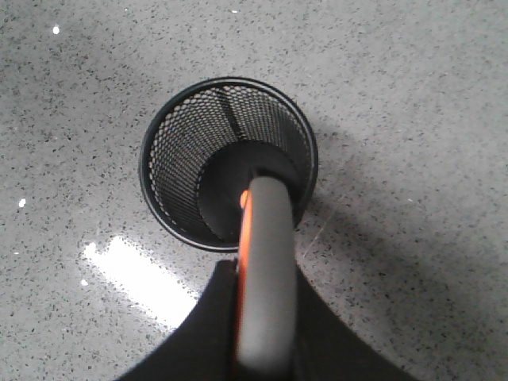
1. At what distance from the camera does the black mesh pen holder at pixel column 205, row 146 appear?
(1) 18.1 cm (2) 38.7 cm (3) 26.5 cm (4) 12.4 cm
(3)
